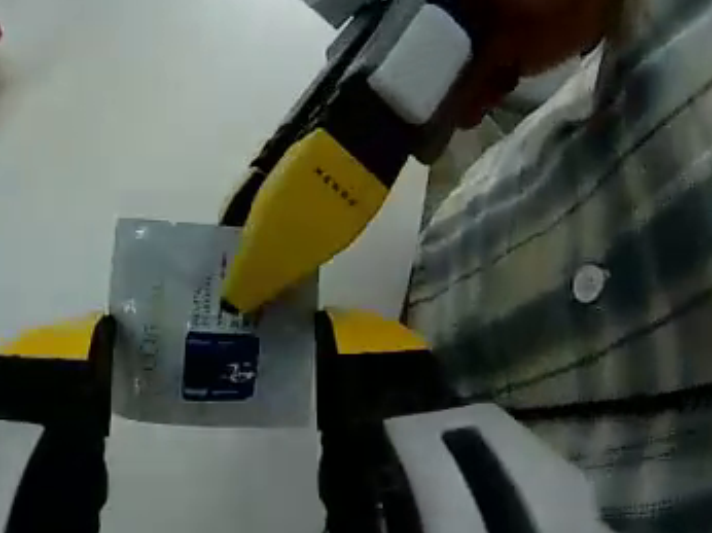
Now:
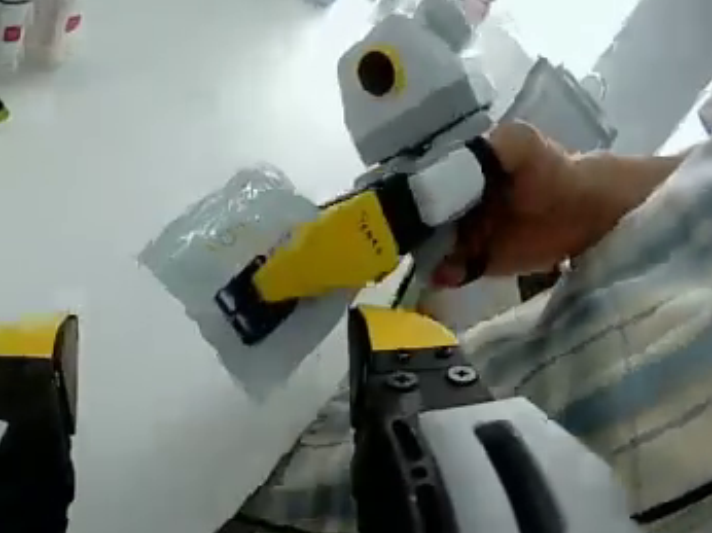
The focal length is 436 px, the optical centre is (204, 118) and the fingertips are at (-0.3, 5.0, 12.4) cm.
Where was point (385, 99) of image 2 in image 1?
out of view
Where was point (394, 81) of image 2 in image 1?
out of view
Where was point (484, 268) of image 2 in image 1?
[520, 72]
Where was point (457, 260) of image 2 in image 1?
[485, 82]
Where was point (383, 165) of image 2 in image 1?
[348, 30]
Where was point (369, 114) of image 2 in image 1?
out of view
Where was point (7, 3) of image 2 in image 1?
out of view
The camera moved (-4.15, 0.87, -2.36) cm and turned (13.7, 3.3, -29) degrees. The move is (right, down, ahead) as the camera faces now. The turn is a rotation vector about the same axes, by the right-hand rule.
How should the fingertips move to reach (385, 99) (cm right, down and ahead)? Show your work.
In image 1: out of view, so can't triangulate
Depth ≈ 20.4 cm
Right of the camera ≈ 9.0 cm
Down from the camera ≈ -0.9 cm
From the fingertips = (right, down, depth) - fingertips = (9.0, -0.9, 20.4) - (-0.3, 5.0, 12.4) = (9.3, -5.9, 8.0) cm
Would closing now pinch that exact spot? no
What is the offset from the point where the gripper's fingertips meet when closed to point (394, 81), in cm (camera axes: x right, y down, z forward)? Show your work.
In image 1: out of view, so can't triangulate
Depth ≈ 19.9 cm
Right of the camera ≈ 9.3 cm
Down from the camera ≈ -1.8 cm
From the fingertips = (right, down, depth) - fingertips = (9.3, -1.8, 19.9) - (-0.3, 5.0, 12.4) = (9.6, -6.8, 7.5) cm
Would closing now pinch that exact spot? no
